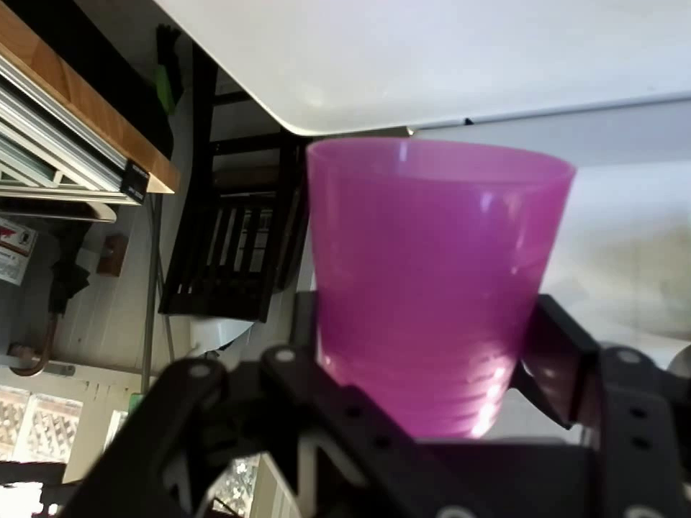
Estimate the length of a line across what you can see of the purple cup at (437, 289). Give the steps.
Real span ≈ 5.9 cm
Edges: (317, 280), (535, 297)
Span in the image = √((535 − 317)² + (297 − 280)²) = 219 px
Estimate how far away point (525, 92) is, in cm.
20.4
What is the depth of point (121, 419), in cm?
171.6
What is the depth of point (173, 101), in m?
1.704
